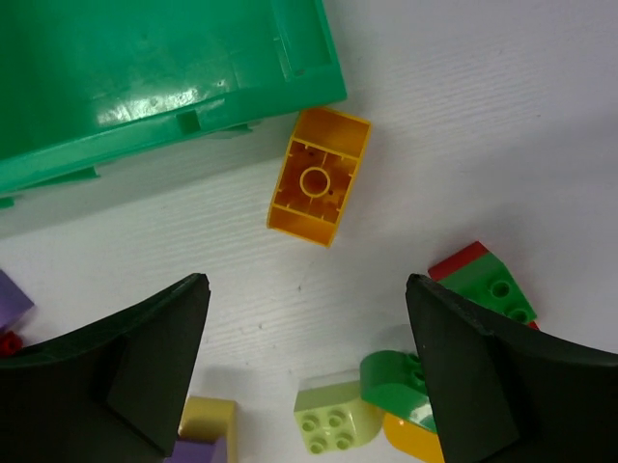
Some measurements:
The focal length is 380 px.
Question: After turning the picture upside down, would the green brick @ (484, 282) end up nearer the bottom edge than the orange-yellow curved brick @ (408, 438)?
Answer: yes

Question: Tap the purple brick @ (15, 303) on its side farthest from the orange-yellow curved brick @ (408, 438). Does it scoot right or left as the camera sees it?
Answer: right

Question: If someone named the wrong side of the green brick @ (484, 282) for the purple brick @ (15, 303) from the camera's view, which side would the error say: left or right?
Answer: right

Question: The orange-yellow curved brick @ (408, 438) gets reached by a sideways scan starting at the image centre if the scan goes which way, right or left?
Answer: right

